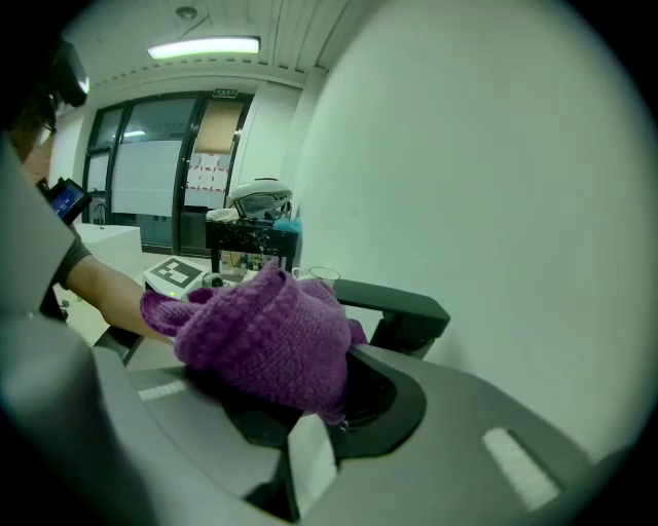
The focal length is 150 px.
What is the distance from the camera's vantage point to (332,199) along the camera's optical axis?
50.5 cm

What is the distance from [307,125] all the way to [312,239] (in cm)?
180.3

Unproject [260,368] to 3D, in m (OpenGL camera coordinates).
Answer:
(-0.032, -0.050, -0.061)

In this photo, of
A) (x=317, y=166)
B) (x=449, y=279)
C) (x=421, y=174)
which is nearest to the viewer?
(x=449, y=279)

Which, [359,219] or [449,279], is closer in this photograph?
[449,279]

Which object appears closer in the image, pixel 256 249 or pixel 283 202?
pixel 256 249

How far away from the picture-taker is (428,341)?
0.111 metres

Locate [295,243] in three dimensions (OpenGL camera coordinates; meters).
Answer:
(-0.201, 0.105, -0.894)

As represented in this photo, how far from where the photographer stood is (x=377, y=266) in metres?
0.261

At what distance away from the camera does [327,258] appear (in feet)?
1.602

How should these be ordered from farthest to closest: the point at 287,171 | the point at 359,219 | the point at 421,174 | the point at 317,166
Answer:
the point at 287,171, the point at 317,166, the point at 359,219, the point at 421,174

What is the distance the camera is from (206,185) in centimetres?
188.1

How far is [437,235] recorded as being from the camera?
16.2 cm

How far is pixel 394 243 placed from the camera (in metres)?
0.231

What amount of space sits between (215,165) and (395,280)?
9.304 feet

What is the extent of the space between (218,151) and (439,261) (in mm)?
2912

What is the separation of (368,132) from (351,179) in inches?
5.27

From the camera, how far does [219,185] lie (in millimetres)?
1929

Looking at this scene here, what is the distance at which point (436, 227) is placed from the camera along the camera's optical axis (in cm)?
16.4

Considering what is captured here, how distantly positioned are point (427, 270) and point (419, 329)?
0.303 ft

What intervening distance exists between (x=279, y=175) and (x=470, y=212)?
2.214 meters

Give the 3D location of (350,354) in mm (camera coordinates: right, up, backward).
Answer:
(12, -55, -84)
